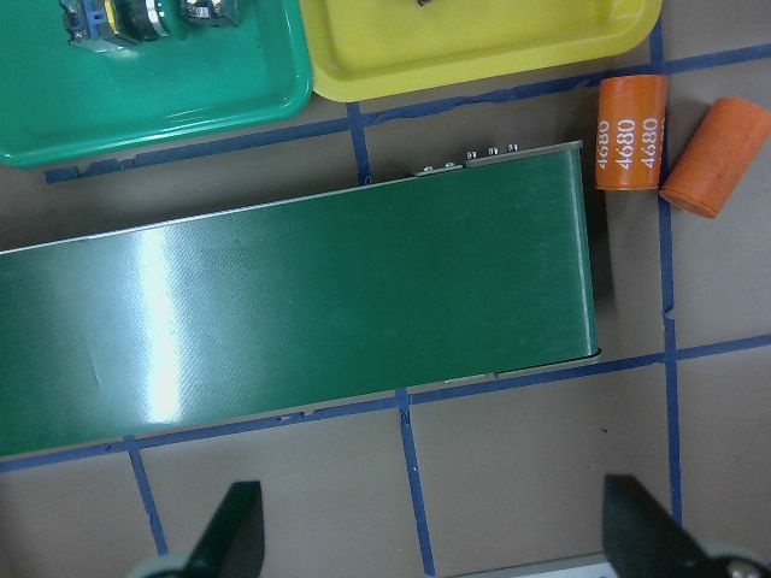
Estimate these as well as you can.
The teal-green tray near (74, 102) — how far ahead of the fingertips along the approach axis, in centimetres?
Roughly 28.5 cm.
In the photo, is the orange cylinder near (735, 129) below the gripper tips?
No.
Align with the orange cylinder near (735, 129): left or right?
Right.
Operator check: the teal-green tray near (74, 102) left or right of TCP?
Left.
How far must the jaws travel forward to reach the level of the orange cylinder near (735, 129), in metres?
Roughly 0.275 m.
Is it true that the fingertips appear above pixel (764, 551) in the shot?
Yes.
